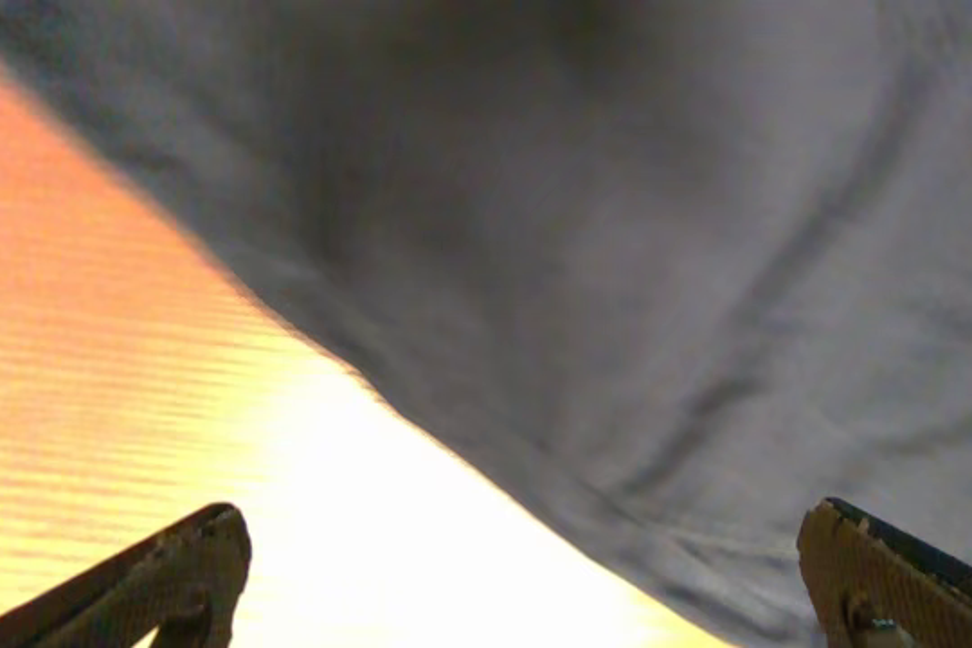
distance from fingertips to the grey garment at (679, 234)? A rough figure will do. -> Roughly 14 cm.
